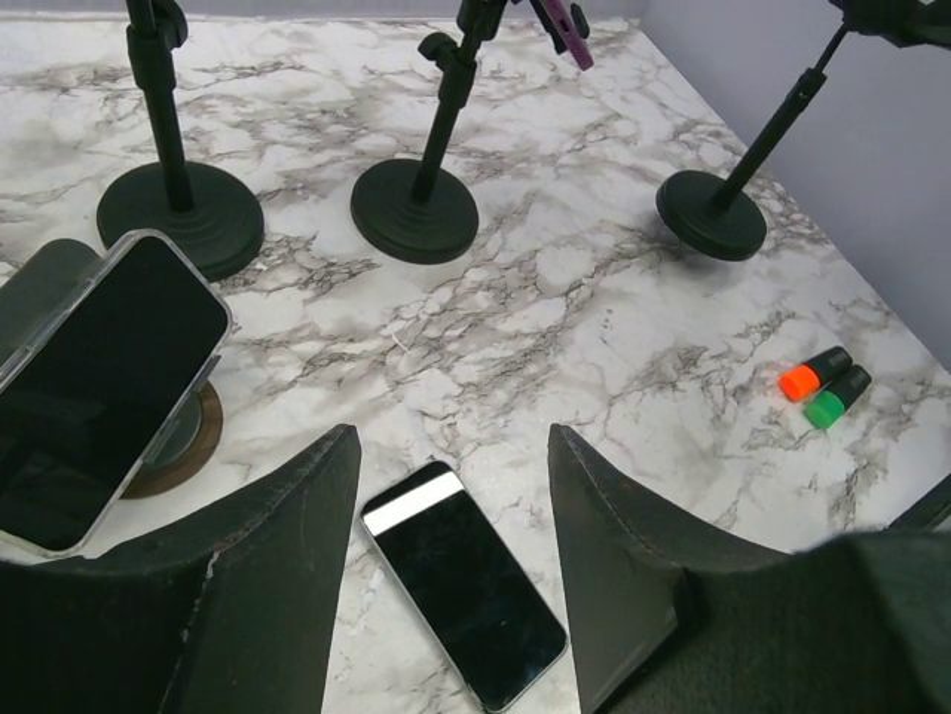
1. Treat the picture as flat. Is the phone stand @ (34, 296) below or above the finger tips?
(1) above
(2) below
1
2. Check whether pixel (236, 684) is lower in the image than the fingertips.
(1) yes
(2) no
1
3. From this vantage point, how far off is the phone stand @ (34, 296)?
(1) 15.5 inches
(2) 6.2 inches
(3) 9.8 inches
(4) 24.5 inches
3
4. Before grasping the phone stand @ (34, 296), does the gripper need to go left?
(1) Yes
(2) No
1
